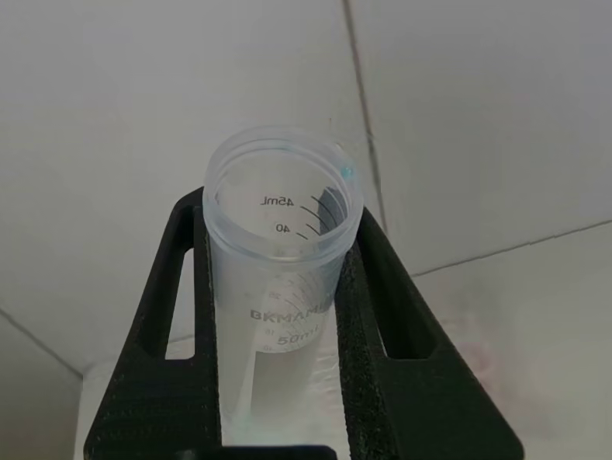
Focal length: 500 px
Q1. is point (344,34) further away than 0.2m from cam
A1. Yes.

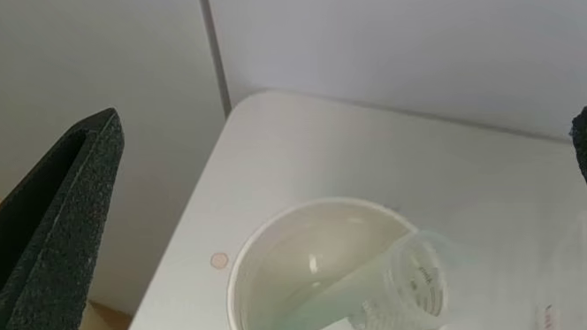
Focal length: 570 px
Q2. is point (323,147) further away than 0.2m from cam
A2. Yes.

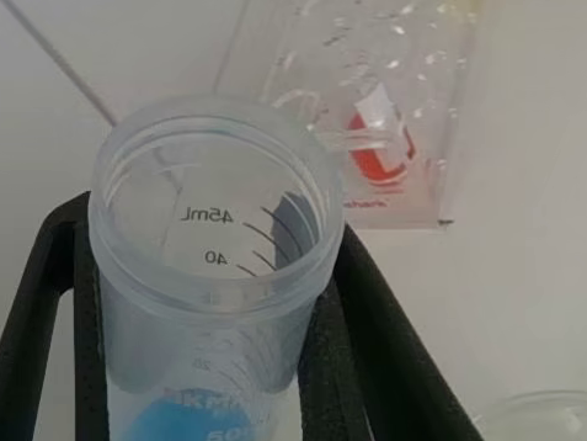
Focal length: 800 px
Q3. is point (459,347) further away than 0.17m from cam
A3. Yes.

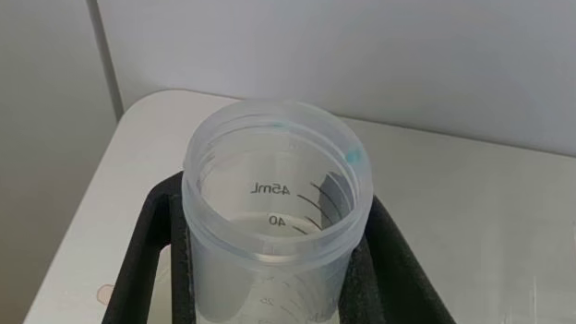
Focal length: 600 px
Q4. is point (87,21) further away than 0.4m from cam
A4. No.

